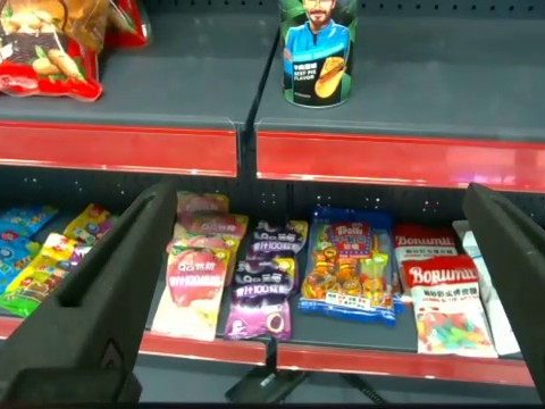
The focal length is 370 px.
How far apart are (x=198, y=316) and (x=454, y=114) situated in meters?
0.506

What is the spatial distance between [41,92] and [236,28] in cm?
24.6

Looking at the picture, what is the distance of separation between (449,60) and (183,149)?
1.002 ft

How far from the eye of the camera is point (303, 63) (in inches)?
12.37

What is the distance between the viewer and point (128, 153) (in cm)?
34.5

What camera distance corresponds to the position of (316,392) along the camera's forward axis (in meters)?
0.913

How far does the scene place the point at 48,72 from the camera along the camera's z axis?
0.376 meters

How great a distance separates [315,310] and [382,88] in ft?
1.290

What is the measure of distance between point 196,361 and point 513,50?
92.1 centimetres

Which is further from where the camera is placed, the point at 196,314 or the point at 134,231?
the point at 196,314

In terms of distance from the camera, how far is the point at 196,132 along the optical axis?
1.078 feet

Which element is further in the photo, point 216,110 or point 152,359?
point 152,359

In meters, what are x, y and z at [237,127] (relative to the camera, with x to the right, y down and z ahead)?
(-0.029, -0.066, 0.325)

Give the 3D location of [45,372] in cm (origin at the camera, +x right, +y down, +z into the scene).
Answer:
(-3.9, 2.9, 6.6)

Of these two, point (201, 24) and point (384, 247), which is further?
point (384, 247)

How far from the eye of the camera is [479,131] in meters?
0.296

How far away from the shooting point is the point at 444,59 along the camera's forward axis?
0.409 m

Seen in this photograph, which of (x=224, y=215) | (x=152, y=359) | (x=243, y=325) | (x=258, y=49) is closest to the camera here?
(x=258, y=49)

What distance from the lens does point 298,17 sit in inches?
11.56

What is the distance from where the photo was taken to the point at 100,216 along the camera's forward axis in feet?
2.696

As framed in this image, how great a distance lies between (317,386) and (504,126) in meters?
0.815

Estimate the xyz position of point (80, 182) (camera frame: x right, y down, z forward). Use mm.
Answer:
(-421, -48, 847)

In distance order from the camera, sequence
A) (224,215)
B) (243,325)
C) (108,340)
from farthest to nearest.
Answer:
(224,215) > (243,325) > (108,340)
